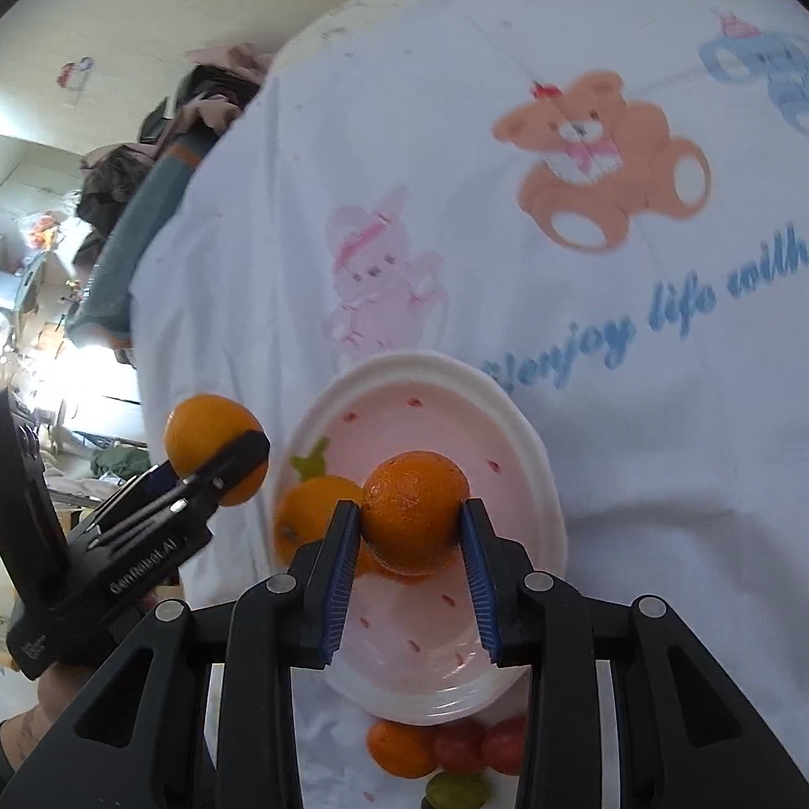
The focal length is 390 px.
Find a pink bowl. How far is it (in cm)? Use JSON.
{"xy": [409, 661], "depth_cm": 17.8}
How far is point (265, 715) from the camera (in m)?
0.041
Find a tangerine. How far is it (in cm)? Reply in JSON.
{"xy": [416, 493], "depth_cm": 11.6}
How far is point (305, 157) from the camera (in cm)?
33.4
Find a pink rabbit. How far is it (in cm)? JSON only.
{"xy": [388, 296], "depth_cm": 23.8}
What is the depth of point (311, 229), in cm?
30.7
